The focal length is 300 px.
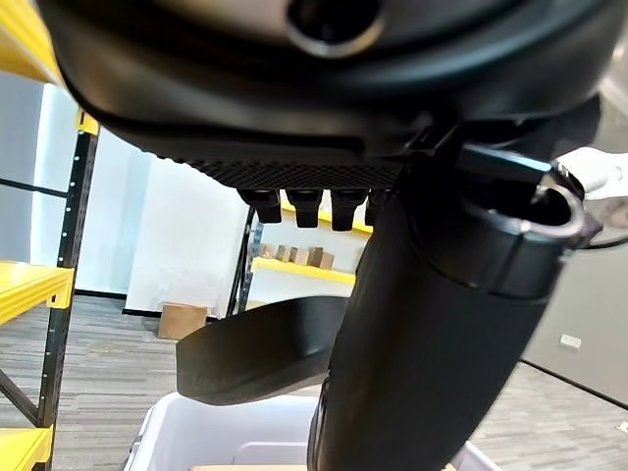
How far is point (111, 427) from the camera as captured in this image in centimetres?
95.0

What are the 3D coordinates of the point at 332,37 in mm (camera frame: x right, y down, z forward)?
(1, -29, 41)

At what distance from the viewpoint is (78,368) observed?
1.180 m

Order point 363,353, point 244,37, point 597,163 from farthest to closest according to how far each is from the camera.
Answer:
point 597,163
point 363,353
point 244,37

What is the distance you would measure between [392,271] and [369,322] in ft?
0.047

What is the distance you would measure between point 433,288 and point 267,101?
45 millimetres

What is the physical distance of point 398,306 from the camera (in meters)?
0.063

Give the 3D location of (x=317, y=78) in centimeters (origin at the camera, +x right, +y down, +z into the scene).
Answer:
(-0.2, -2.5, 4.4)

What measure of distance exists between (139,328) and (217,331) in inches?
68.34

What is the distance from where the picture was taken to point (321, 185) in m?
0.087

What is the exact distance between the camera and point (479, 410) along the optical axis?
0.067 metres

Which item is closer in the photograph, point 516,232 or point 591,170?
point 516,232

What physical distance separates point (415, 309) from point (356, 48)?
0.154ft

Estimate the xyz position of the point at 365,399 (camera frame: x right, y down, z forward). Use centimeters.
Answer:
(0.9, 3.6, 7.1)

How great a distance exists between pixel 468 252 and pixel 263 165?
0.048m

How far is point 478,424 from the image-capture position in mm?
70

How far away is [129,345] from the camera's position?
1.418 meters

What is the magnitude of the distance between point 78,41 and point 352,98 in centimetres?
3.8

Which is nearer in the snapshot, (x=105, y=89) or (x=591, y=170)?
(x=105, y=89)

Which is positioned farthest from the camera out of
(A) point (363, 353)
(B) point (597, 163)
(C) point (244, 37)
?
(B) point (597, 163)

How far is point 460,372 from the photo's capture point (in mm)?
63

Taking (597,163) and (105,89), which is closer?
(105,89)

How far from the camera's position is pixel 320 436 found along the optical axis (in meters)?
0.094
